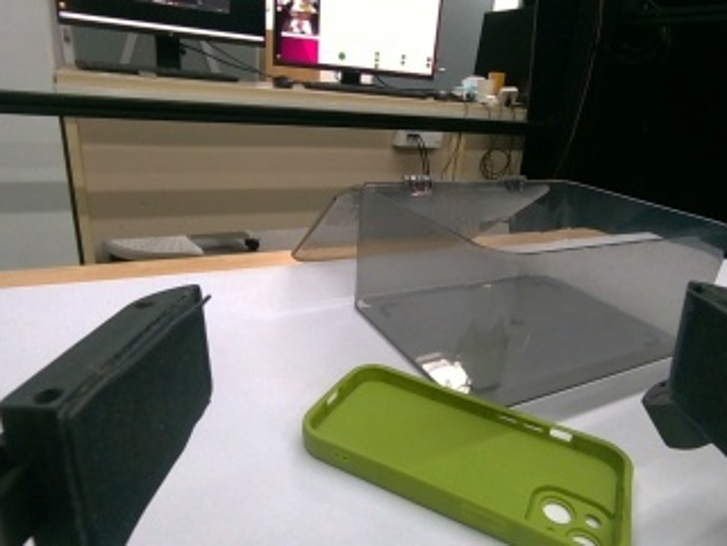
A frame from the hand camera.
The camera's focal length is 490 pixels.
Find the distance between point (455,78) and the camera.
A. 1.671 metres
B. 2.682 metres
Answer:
B
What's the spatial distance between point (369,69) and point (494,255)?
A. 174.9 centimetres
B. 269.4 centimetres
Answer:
A
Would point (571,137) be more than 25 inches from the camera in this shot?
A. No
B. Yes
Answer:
B
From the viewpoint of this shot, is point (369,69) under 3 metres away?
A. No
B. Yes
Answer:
B
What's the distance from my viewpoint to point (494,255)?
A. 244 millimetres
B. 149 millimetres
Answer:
A
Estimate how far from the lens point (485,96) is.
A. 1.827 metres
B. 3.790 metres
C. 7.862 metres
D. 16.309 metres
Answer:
A
